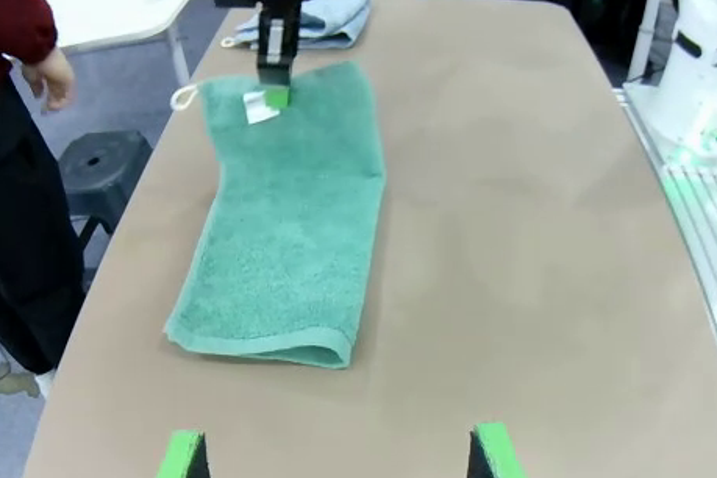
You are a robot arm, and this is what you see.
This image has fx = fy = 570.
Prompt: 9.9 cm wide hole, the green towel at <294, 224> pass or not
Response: No

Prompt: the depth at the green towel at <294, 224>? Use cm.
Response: 55.3 cm

